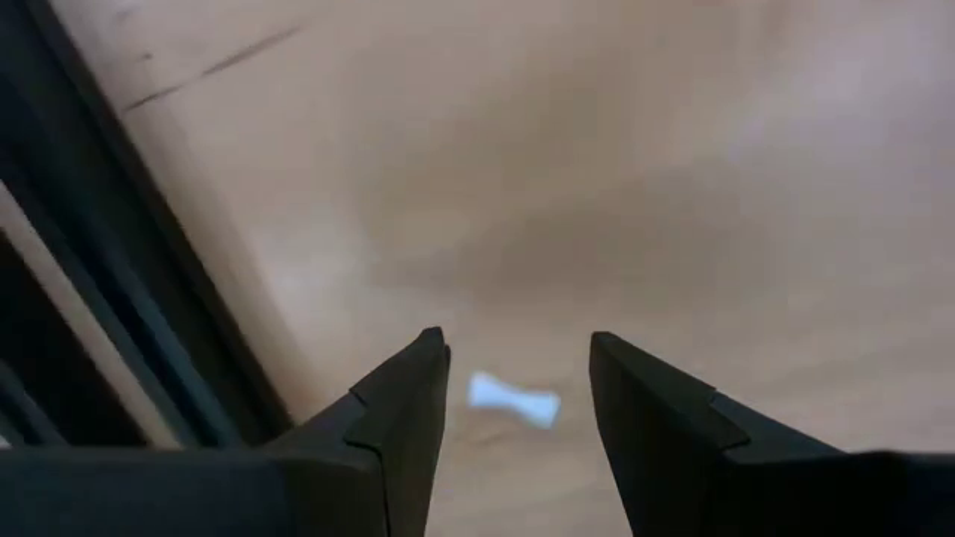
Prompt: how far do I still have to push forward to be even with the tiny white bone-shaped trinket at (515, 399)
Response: 0.7 in

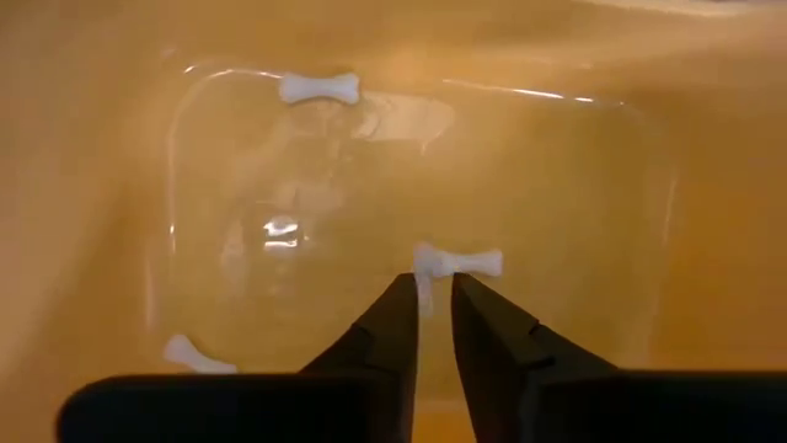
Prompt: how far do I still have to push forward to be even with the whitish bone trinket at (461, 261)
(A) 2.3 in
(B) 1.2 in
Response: (B)

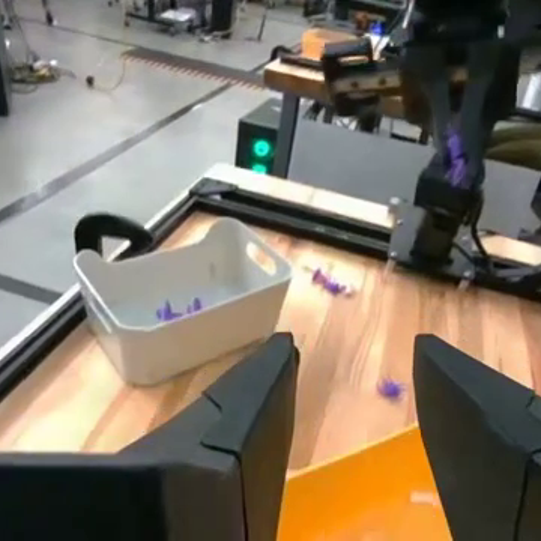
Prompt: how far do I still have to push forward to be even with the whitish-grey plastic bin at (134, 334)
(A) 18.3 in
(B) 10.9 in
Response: (B)

